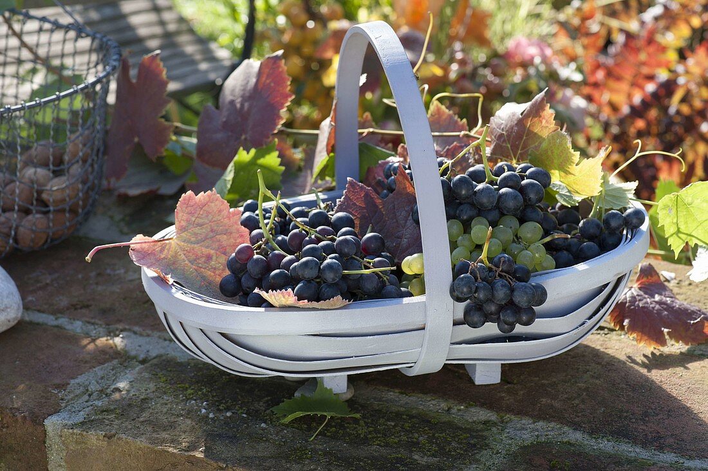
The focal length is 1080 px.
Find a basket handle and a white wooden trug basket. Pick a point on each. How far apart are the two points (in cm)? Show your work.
Basket handle: at (419, 168), depth ≈ 79.4 cm
White wooden trug basket: at (394, 318), depth ≈ 80.2 cm
Difference across the image ≈ 11.3 cm
Depth difference = 80.2 − 79.4 = 0.8 cm
Distance = √(difference across the image² + depth difference²) = √(11.3² + 0.8²) = 11.3 cm
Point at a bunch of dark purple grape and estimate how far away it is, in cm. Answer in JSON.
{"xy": [309, 258], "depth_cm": 82.3}
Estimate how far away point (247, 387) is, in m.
0.938
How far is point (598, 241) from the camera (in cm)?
91.9
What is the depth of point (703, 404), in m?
0.902
